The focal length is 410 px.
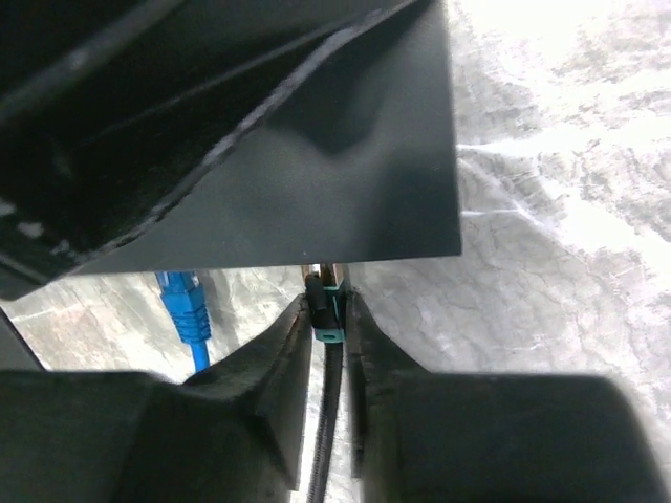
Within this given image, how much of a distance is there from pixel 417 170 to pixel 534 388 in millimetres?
81

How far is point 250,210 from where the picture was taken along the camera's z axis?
0.386ft

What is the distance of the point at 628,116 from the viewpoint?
107 millimetres

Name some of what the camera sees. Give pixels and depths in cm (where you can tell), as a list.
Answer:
- blue cable (184, 304)
- black cord (325, 430)
- plug (327, 310): 13.2 cm

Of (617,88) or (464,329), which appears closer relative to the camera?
(617,88)

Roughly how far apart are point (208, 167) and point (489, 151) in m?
0.087

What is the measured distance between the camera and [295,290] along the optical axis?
0.513 feet

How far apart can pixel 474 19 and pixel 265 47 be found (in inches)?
2.82

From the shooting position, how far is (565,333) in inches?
5.31

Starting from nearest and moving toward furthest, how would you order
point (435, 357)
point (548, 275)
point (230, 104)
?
point (230, 104) → point (548, 275) → point (435, 357)

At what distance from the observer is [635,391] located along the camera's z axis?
0.136 m

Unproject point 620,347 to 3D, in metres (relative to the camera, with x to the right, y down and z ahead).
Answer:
(0.089, 0.032, 0.132)

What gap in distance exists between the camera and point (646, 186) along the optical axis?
0.112 meters

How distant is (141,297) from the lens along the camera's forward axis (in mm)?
178

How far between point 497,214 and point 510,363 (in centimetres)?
5.5

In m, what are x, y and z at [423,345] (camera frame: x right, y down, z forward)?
(0.029, 0.035, 0.151)

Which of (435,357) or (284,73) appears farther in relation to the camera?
(435,357)

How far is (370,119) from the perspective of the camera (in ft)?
0.339
